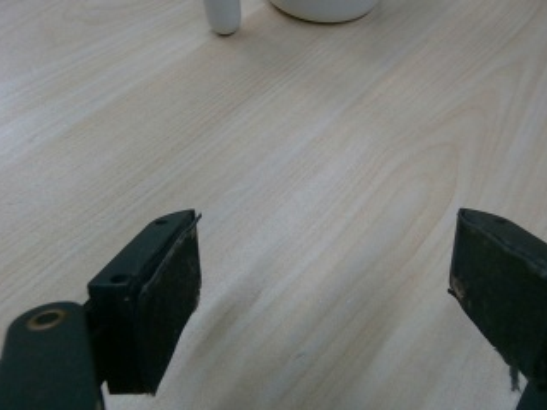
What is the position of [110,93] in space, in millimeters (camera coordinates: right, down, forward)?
(-74, -51, 174)

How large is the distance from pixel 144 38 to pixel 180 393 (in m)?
0.170

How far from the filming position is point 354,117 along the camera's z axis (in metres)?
0.167

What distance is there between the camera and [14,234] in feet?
0.450

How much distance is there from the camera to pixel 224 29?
192mm

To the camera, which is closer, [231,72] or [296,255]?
[296,255]

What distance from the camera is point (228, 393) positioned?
4.33 inches

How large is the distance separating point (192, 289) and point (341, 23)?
0.579 feet

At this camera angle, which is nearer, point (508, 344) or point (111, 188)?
point (508, 344)

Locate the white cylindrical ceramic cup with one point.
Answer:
[323, 7]

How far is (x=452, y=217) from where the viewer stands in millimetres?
140

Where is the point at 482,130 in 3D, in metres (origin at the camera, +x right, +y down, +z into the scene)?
(0.096, -0.034, 0.163)

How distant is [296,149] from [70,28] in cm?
14.0

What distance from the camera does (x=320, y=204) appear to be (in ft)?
0.470

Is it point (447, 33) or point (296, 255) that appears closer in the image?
point (296, 255)

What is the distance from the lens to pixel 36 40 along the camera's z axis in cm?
19.3

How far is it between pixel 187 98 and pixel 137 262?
11.8cm

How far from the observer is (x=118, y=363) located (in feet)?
0.221
